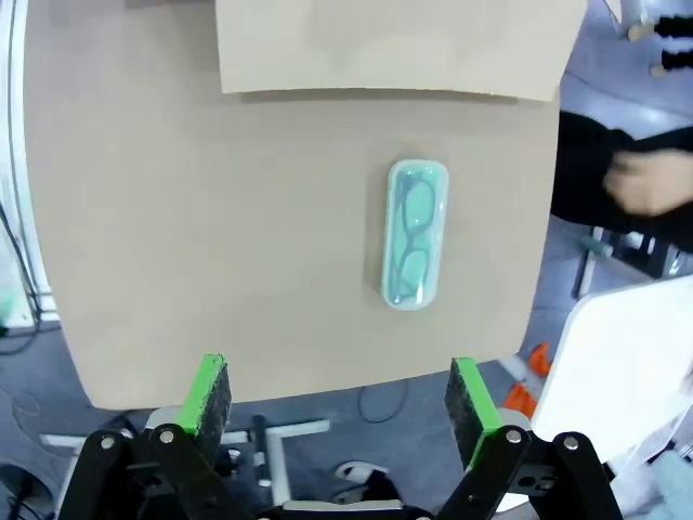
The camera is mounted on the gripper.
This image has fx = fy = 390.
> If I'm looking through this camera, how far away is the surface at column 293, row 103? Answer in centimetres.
34.4 centimetres
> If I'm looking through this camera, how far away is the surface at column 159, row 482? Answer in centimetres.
8.8 centimetres
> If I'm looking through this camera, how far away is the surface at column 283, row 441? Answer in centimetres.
163.2 centimetres
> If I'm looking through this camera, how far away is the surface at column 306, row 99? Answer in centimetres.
34.6 centimetres
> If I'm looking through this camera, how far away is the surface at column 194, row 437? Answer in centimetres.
9.5 centimetres
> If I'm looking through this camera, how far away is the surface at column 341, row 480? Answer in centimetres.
183.7 centimetres
